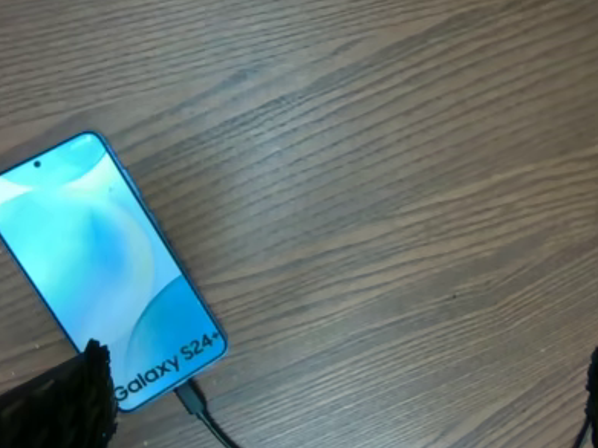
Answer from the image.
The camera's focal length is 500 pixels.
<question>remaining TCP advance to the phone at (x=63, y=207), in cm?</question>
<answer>18.1 cm in the pointing direction.</answer>
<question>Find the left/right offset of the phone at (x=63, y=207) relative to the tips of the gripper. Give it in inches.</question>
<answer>6.5 in to the left or so.</answer>
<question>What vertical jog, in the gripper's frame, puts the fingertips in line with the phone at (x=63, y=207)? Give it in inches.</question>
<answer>Shift 2.2 in down.</answer>
